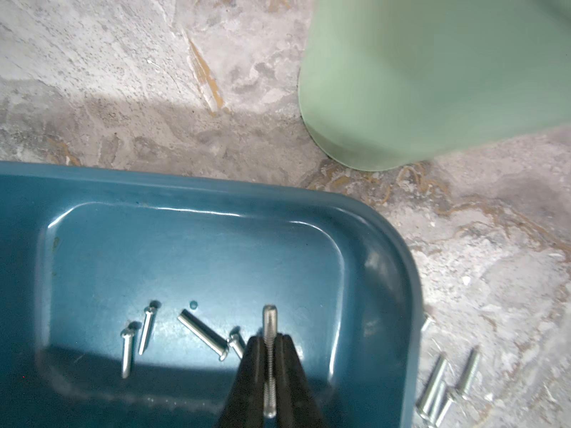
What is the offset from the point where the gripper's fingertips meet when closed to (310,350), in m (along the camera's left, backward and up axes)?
(-0.023, -0.084, -0.044)

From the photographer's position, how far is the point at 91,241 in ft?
0.536

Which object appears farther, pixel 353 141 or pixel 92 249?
pixel 92 249

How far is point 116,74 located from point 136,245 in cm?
11.5

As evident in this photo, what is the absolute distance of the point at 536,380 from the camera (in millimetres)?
193

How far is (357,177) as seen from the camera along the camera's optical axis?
0.176 metres

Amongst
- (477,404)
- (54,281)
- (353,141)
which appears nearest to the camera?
(353,141)

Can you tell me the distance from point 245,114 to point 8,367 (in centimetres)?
21.7

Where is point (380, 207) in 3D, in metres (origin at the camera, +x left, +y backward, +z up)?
(-0.069, -0.179, 0.004)

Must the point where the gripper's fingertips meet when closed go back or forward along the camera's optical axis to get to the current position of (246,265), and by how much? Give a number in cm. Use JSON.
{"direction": "forward", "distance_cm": 7.7}

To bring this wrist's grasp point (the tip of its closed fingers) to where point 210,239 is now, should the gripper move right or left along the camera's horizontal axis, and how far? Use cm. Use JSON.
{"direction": "left", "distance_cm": 4.9}

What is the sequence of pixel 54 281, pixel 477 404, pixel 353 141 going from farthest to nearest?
pixel 477 404 → pixel 54 281 → pixel 353 141

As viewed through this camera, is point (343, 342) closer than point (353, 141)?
No

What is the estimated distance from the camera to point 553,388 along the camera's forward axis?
194 mm

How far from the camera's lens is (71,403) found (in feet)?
0.529

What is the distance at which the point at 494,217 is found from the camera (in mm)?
184

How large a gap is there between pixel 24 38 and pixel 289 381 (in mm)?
263

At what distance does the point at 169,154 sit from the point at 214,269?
84 mm

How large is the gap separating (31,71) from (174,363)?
22.3cm

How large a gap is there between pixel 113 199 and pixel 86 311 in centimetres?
7.9

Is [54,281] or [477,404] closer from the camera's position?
[54,281]

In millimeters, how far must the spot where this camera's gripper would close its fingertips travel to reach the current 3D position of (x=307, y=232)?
89

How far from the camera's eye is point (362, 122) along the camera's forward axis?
11.2 centimetres

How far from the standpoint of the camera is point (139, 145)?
16.7cm

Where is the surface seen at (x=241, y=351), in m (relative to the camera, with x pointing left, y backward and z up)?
(0.033, -0.173, -0.093)

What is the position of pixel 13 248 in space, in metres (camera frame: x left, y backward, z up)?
(0.164, -0.135, -0.020)

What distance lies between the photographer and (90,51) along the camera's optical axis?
0.530 ft
